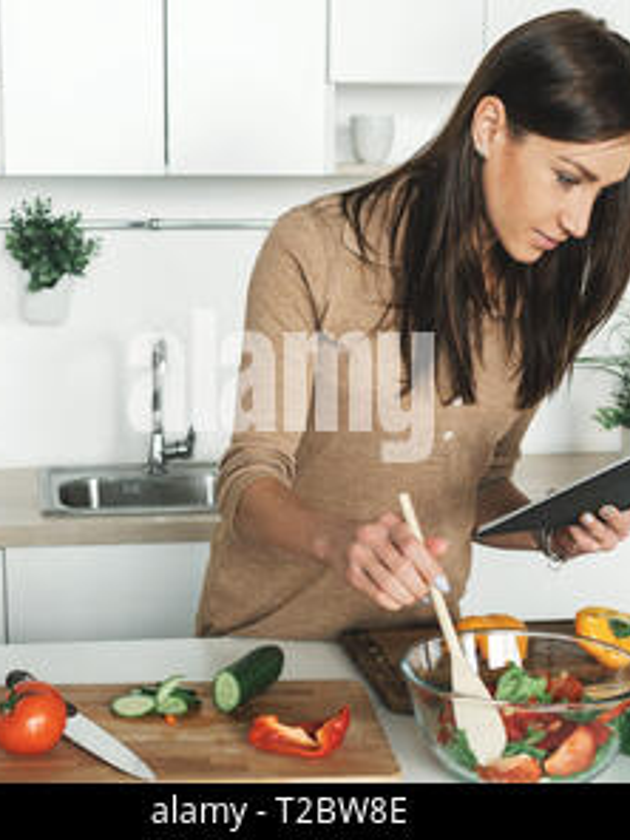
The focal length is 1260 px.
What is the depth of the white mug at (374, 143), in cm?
274.4
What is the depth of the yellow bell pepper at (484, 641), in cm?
141.6
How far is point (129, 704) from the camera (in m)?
1.35
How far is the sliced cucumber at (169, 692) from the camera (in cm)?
136.4
